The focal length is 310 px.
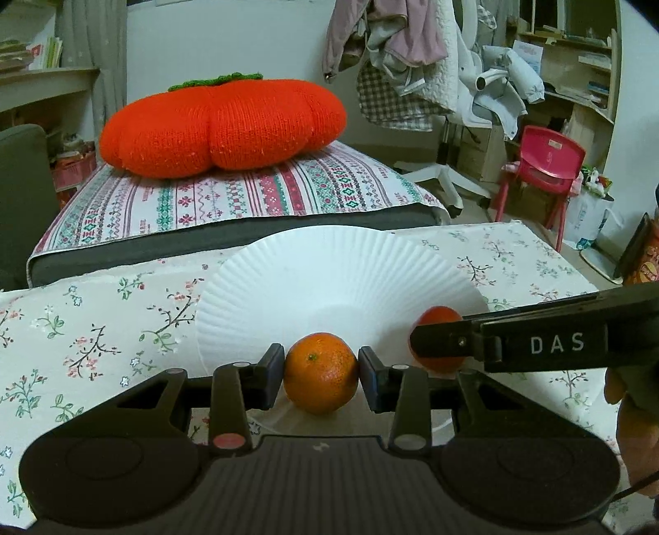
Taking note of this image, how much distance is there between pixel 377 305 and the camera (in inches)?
10.27

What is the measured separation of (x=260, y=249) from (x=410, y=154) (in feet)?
6.24

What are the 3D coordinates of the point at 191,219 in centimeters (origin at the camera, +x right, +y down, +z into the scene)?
(-13.7, -6.6, 30.2)

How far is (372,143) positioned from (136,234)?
1.82 meters

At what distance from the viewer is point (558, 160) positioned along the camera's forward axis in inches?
34.90

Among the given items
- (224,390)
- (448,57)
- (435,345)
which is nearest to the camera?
(224,390)

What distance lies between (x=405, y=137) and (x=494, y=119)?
33.57 inches

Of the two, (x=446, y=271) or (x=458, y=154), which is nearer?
(x=446, y=271)

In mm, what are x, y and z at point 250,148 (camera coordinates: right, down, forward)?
(-77, -145, 306)

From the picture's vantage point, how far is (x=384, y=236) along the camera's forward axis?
28.9 cm

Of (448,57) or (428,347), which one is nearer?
(428,347)

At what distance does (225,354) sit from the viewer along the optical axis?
18.2 centimetres

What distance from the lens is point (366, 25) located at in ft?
2.57

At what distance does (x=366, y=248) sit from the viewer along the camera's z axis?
0.943 feet

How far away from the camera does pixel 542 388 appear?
0.20 meters

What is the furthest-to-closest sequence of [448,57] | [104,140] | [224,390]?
[448,57] → [104,140] → [224,390]

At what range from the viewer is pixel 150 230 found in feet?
0.93

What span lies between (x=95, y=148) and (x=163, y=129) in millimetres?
1497

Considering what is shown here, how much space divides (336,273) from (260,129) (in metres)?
0.18

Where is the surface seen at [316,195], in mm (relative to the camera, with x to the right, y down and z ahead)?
(-5, -102, 353)

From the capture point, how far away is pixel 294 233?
28.4cm

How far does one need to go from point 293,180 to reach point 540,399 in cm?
34.9

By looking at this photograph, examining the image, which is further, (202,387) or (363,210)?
(363,210)
